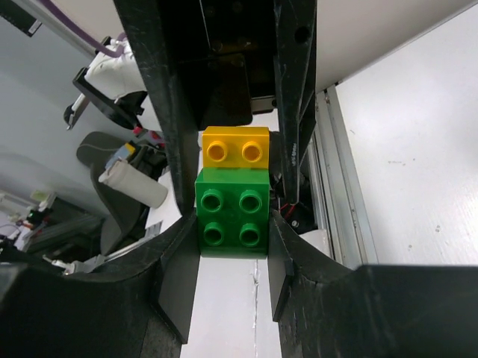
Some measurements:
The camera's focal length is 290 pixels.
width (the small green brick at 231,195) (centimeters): 3.1
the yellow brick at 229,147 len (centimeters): 3.1
